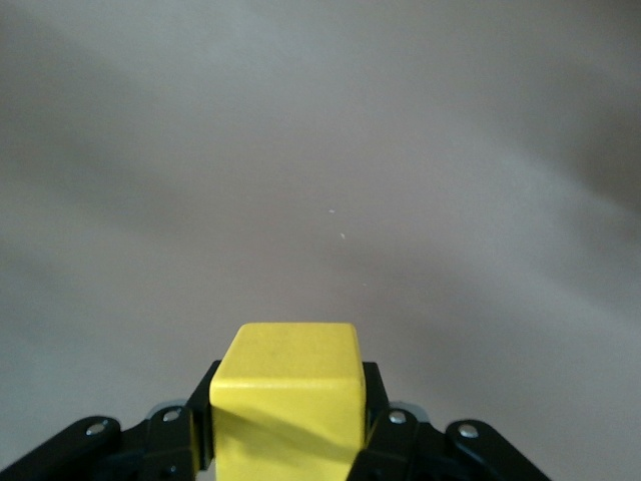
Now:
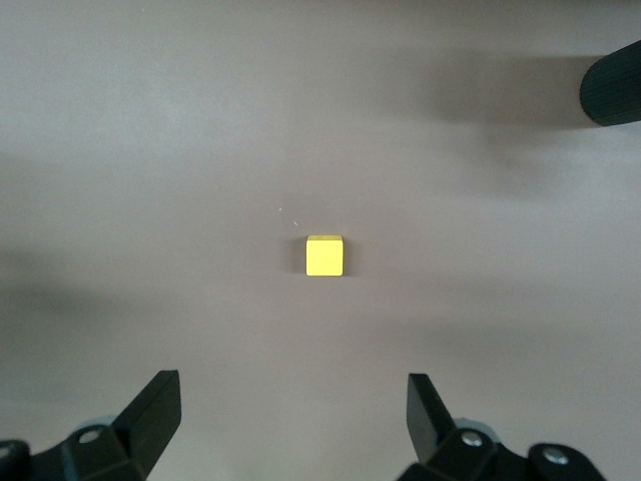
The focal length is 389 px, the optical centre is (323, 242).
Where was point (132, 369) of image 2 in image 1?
[69, 326]
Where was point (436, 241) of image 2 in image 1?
[500, 323]
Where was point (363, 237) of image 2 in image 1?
[416, 286]
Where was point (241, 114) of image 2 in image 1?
[332, 66]
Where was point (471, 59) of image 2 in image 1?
out of view
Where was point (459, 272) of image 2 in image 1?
[509, 368]
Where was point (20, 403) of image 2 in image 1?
out of view
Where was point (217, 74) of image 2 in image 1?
out of view
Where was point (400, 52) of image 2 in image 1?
[577, 72]
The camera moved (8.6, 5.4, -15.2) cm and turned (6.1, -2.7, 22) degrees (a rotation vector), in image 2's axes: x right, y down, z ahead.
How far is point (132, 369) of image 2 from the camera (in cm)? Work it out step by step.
Same point in image 1: (69, 326)
Lens distortion: small
Without the rotation = (69, 326) rotated by (-6.1, 2.7, -22) degrees = (142, 455)
Parallax in y = 455 − 369 = 86 px
Pixels from centre = 455 − 242 = 213 px
Depth = (focal length × move down − pixels from centre × move ahead) / parallax = (389 × 5.4 − 213 × (-15.2)) / 86 = (2100.6 − (-3237.6)) / 86 = 5338.2 / 86 = 62.1 cm
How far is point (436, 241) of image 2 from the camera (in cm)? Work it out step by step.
Same point in image 1: (500, 323)
Lens distortion: small
Without the rotation = (500, 323) rotated by (-6.1, 2.7, -22) degrees = (552, 289)
Parallax in x = 552 − 436 = 116 px
Pixels from centre = 552 − 323 = 229 px
Depth = (focal length × move right − pixels from centre × move ahead) / parallax = (389 × 8.6 − 229 × (-15.2)) / 116 = (3345.4 − (-3480.8)) / 116 = 6826.2 / 116 = 58.8 cm
